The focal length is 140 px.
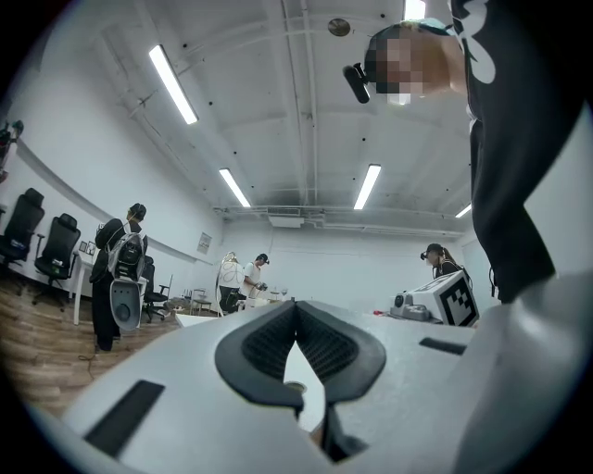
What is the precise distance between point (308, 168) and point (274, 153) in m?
0.776

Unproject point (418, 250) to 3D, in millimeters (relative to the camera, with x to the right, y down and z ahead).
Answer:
(3690, 426, 3476)

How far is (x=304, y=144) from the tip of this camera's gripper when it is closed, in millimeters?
2668

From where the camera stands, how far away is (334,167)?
111.79 inches

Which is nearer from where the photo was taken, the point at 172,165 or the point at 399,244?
the point at 172,165

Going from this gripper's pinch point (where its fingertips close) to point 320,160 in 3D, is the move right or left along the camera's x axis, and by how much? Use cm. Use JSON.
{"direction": "right", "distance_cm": 49.2}

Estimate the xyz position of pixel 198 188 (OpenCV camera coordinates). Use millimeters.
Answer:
(-2451, -1213, 3045)

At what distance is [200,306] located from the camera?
2883 millimetres

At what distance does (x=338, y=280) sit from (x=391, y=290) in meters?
1.521

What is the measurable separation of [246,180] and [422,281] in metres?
5.559

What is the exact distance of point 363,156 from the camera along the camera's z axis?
250.7cm

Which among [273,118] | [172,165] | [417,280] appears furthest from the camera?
[417,280]

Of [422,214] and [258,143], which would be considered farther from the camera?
[422,214]

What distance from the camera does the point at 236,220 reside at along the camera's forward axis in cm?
442.4

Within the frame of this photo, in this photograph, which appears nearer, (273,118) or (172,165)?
(273,118)

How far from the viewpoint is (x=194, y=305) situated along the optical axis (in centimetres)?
292.4

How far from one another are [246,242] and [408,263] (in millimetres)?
4835

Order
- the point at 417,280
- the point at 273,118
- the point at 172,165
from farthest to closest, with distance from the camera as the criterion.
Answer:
the point at 417,280 > the point at 172,165 > the point at 273,118

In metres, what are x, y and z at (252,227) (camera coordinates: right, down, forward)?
(-1.359, -0.284, 4.275)

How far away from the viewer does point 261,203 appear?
13.015 ft

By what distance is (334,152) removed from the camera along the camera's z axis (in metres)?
2.506

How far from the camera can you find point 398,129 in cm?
182.8

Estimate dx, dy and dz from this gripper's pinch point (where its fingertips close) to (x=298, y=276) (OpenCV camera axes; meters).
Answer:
(0.062, 1.010, 3.546)

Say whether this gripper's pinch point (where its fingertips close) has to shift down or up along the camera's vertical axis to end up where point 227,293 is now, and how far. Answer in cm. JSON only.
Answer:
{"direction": "down", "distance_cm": 136.9}

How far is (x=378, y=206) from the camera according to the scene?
3.876 meters

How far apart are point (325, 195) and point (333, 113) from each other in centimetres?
212.6

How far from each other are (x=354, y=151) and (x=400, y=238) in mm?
2922
